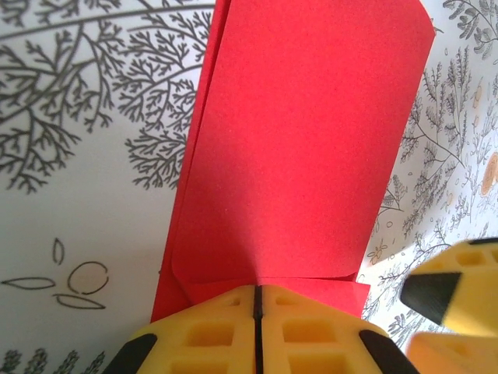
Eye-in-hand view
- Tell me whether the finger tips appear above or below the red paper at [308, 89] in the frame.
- below
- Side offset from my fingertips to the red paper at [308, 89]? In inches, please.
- 0.6 in right
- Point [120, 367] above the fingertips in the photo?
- no
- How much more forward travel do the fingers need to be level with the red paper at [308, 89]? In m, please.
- 0.023 m
